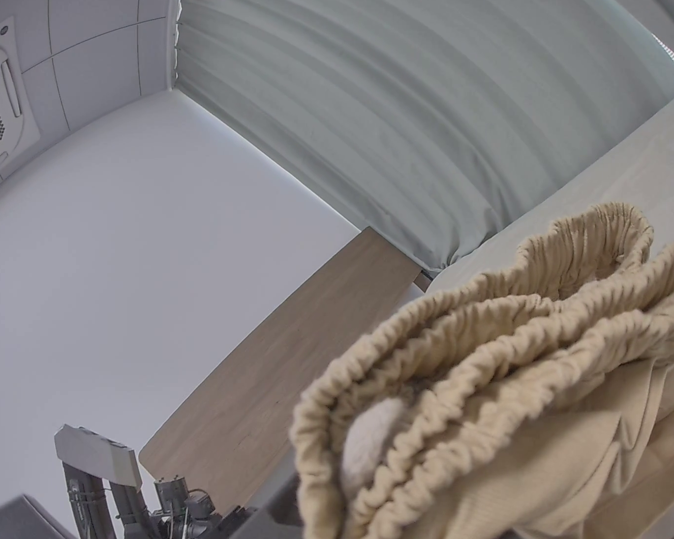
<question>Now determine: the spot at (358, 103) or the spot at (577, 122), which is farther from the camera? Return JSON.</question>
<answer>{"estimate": "spot at (358, 103)"}</answer>
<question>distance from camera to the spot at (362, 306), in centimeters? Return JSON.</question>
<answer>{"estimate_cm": 116.0}</answer>
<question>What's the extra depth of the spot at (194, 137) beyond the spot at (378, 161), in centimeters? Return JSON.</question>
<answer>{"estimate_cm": 33.5}</answer>
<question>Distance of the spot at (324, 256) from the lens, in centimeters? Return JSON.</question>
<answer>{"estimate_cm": 132.3}</answer>
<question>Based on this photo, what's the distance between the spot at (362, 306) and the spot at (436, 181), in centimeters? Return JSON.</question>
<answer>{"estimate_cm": 65.8}</answer>
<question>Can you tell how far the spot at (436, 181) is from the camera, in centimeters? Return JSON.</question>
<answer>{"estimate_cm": 105.5}</answer>
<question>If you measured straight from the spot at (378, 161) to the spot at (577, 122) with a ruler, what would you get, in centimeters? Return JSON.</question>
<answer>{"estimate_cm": 84.6}</answer>
